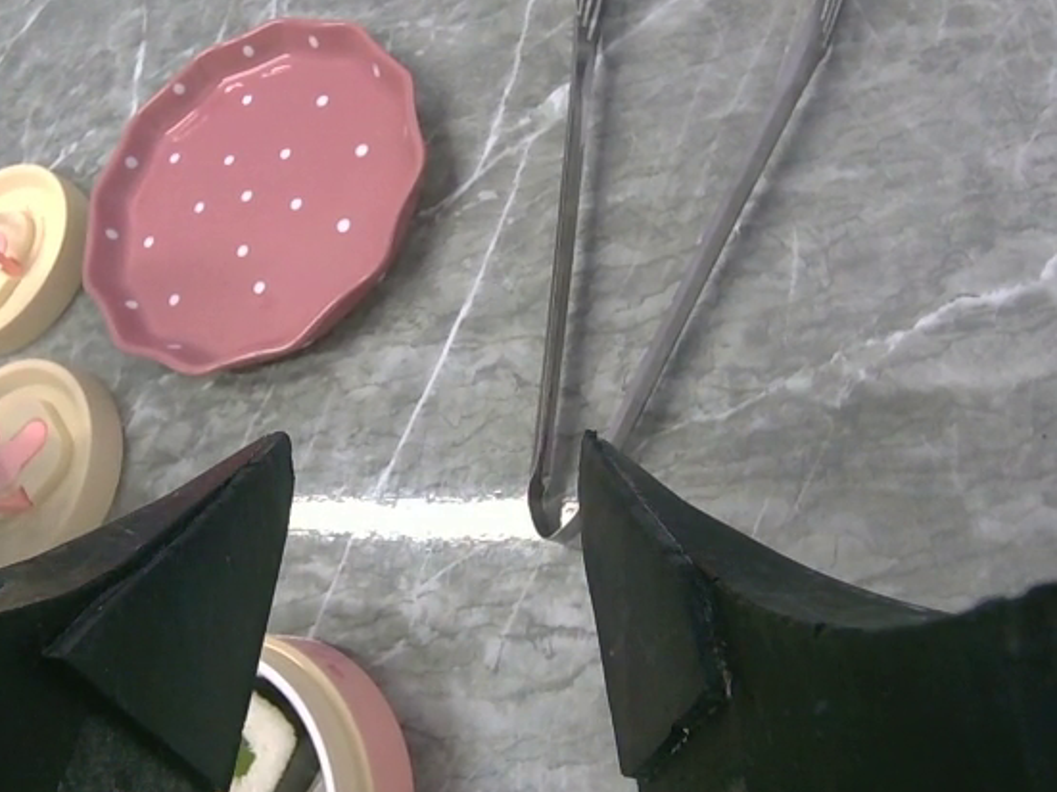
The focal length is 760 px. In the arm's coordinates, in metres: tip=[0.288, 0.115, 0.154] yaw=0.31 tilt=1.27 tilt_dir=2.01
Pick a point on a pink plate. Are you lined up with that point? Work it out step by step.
Pink plate: pixel (254, 202)
Going straight down, the gripper lands at: (599, 544)
Error right in the picture ≈ -0.161 m
Error up in the picture ≈ 0.175 m
Picture right, in the arm's axes = (cos(yaw), sin(yaw)) = (cos(0.31), sin(0.31)) = (0.952, 0.305)
Picture up, in the arm's axes = (-sin(yaw), cos(yaw)) = (-0.305, 0.952)
Move = error right · picture right + error up · picture up = -0.161 · (0.952, 0.305) + 0.175 · (-0.305, 0.952) = (-0.207, 0.117) m
New position = tip + move = (0.288, 0.115) + (-0.207, 0.117) = (0.081, 0.232) m
Length of the move = √((-0.207)² + 0.117²) = 0.238 m
Lined up (within 0.02 m)? 0.238 ≥ 0.02, so no
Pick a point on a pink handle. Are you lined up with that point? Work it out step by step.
Pink handle: pixel (10, 267)
Going straight down, the gripper lands at: (599, 544)
Error right in the picture ≈ -0.314 m
Error up in the picture ≈ 0.161 m
Picture right, in the arm's axes = (cos(yaw), sin(yaw)) = (cos(0.31), sin(0.31)) = (0.952, 0.305)
Picture up, in the arm's axes = (-sin(yaw), cos(yaw)) = (-0.305, 0.952)
Move = error right · picture right + error up · picture up = -0.314 · (0.952, 0.305) + 0.161 · (-0.305, 0.952) = (-0.348, 0.058) m
New position = tip + move = (0.288, 0.115) + (-0.348, 0.058) = (-0.060, 0.173) m
Length of the move = √((-0.348)² + 0.058²) = 0.353 m
Lined up (within 0.02 m)? 0.353 ≥ 0.02, so no
